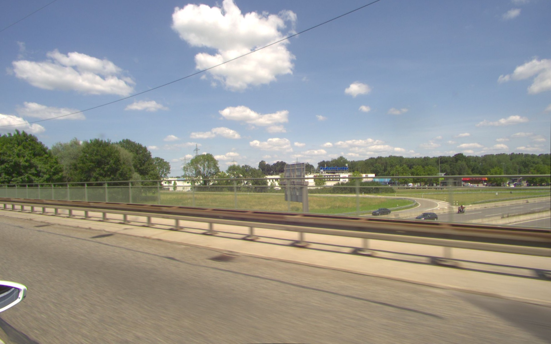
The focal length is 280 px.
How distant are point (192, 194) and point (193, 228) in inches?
171

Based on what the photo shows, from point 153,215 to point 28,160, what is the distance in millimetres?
47788

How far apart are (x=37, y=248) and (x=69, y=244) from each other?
0.59 m

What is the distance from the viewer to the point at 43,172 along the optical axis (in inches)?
1668

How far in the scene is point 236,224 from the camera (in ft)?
21.0

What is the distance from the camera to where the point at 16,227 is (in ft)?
31.2

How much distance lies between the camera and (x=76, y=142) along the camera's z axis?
247 feet

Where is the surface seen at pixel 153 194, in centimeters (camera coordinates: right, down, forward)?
(-615, 83, 1411)

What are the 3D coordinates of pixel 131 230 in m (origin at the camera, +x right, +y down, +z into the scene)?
(-4.23, 1.49, 8.26)

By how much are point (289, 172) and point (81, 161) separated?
55562 millimetres

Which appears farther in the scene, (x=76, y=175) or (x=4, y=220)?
(x=76, y=175)

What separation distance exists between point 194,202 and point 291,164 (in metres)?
22.1

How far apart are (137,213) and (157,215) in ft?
3.22

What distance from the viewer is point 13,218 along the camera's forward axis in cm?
1186

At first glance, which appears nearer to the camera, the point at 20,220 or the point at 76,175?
the point at 20,220

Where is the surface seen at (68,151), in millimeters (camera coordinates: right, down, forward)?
(-52578, -6196, 71510)

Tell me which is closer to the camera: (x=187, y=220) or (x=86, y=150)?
(x=187, y=220)

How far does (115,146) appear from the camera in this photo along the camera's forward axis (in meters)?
67.6

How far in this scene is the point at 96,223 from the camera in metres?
9.63

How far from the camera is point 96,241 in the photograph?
706 centimetres

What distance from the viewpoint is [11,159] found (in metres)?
39.5

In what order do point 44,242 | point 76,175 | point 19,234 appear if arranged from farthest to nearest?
point 76,175 > point 19,234 > point 44,242

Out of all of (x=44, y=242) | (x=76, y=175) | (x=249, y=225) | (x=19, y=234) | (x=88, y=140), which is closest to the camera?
(x=249, y=225)
